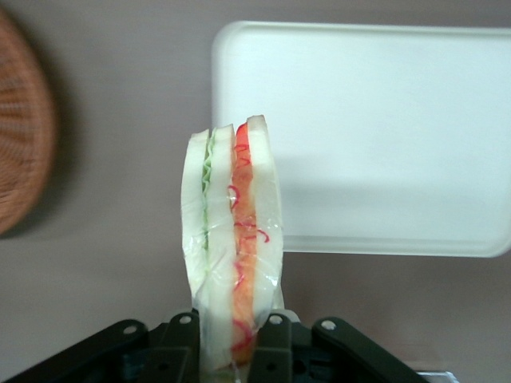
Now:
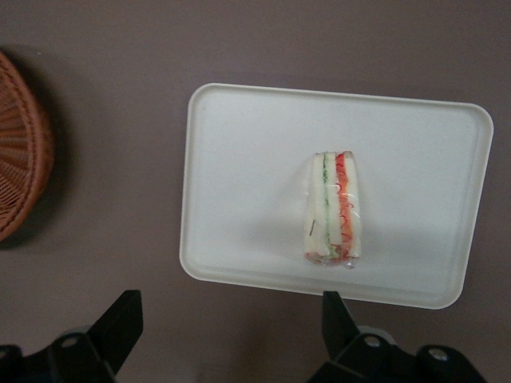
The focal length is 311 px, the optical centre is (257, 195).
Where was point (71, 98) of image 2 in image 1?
[66, 49]
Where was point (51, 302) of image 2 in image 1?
[71, 290]
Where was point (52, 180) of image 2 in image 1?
[54, 153]
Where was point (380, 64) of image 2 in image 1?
out of view
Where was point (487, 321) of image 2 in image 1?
out of view
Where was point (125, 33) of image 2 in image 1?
out of view
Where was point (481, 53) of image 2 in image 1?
out of view
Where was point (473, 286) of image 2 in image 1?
out of view
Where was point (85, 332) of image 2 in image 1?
on the gripper
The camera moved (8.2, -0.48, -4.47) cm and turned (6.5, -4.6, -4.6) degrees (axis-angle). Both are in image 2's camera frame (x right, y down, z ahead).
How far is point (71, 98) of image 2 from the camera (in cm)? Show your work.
Match in image 1: (66, 49)
Lens distortion: small
Without the rotation = (66, 49) rotated by (-6.5, 4.6, 4.6) degrees = (116, 83)
Disparity in x = 116 − 71 = 45 px
Pixels from centre = 116 − 257 = -141 px
Depth = (focal length × move right − pixels from centre × move ahead) / disparity = (311 × 8.2 − (-141) × (-4.47)) / 45 = (2550.2 − 630.27) / 45 = 1919.93 / 45 = 42.7 cm
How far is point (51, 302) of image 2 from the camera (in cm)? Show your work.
Match in image 1: (71, 290)
Lens distortion: small
Without the rotation = (71, 290) rotated by (-6.5, 4.6, 4.6) degrees = (89, 310)
Disparity in x = 89 − 51 = 38 px
Pixels from centre = 89 − 257 = -168 px
Depth = (focal length × move right − pixels from centre × move ahead) / disparity = (311 × 8.2 − (-168) × (-4.47)) / 38 = (2550.2 − 750.96) / 38 = 1799.24 / 38 = 47.3 cm
